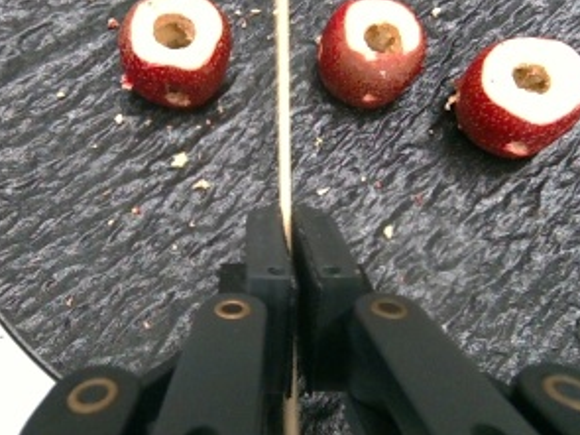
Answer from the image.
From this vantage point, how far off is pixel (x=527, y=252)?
12.1 cm

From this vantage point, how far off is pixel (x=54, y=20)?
11.7 cm

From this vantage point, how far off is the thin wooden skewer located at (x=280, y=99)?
12.8 cm

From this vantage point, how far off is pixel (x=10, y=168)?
10.4 cm

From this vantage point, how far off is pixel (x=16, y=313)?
9.3 cm

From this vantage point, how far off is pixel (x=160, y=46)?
10.5 cm

